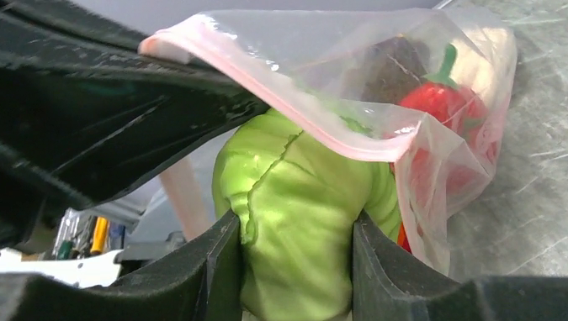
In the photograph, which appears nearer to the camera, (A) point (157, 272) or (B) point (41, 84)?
(A) point (157, 272)

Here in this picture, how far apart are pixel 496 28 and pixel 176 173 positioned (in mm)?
297

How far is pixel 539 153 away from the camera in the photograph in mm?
272

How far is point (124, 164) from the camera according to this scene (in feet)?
0.479

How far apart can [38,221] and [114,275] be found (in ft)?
0.590

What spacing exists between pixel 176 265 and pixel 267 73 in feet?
0.201

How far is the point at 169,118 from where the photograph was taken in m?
0.138

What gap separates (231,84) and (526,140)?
264 millimetres

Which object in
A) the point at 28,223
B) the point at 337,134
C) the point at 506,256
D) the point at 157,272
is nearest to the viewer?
the point at 157,272

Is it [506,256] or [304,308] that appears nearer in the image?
[304,308]

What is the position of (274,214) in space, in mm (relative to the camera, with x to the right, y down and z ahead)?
(-3, 17, 118)

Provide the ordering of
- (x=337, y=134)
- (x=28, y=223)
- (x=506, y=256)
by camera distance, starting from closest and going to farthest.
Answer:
(x=337, y=134) < (x=28, y=223) < (x=506, y=256)

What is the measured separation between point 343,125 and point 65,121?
0.094m

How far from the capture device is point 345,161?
0.431ft

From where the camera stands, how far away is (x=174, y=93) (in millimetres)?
131

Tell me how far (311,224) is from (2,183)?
0.110 meters

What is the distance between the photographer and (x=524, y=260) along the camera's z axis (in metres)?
0.246

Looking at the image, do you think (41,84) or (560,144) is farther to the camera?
(560,144)

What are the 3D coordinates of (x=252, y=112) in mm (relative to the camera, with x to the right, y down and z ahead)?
(-12, -19, 145)

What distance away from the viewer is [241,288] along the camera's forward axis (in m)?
0.114

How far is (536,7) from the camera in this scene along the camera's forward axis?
0.335 m

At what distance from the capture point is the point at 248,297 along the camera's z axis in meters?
0.114

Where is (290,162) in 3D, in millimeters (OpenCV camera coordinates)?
(3, 1, 124)
